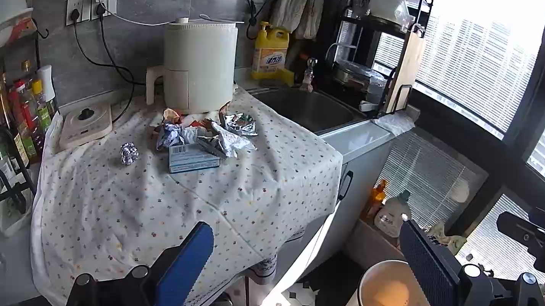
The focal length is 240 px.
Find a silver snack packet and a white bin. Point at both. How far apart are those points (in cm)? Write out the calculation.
Silver snack packet: pixel (240, 124), depth ≈ 53.2 cm
White bin: pixel (389, 304), depth ≈ 67.7 cm
Difference in the image plane ≈ 75.2 cm
Depth difference = 67.7 - 53.2 = 14.5 cm
Straight-line distance = sqrt(difference in the image plane^2 + depth difference^2) = sqrt(75.2^2 + 14.5^2) = 76.6 cm
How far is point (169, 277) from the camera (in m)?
0.068
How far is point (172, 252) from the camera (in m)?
0.079
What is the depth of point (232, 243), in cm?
41.4
